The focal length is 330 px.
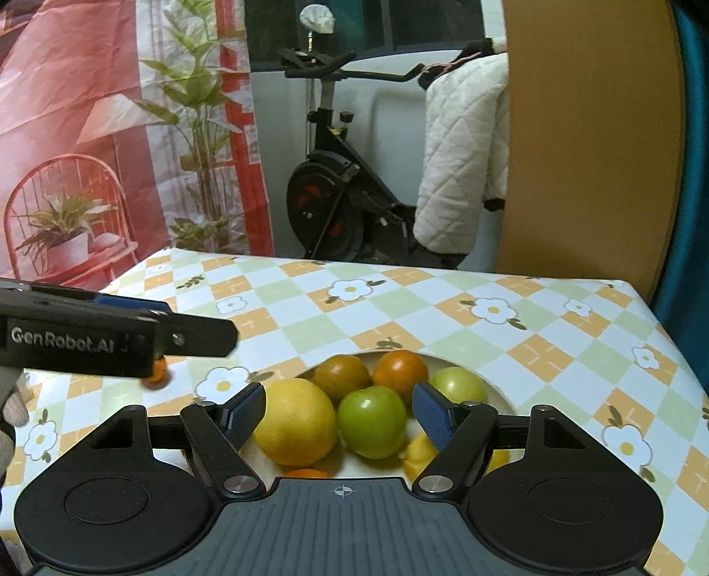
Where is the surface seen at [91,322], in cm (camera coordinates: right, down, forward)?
(-8.2, 0.4, 8.7)

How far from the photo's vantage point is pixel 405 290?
0.407m

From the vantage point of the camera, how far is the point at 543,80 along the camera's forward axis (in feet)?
1.139

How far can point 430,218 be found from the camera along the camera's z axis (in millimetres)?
747

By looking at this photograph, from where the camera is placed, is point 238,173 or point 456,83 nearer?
point 456,83

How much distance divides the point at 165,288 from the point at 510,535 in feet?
1.752

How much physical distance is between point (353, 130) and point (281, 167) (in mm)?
387

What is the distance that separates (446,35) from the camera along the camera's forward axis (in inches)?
36.59

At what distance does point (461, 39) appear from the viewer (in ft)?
2.936

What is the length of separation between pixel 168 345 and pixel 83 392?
0.878 ft

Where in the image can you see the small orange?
(155, 370)

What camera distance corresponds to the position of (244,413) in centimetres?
10.5

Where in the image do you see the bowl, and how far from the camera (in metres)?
(499, 392), 0.218 metres

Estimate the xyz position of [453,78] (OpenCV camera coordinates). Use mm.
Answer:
(265, -542, 603)

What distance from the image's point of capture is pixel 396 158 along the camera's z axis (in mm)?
1278

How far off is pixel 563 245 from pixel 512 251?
0.103 metres

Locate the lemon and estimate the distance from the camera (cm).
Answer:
(297, 426), 18.8 cm

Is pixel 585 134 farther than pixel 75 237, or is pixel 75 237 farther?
pixel 75 237

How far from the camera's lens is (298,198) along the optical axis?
4.492 feet
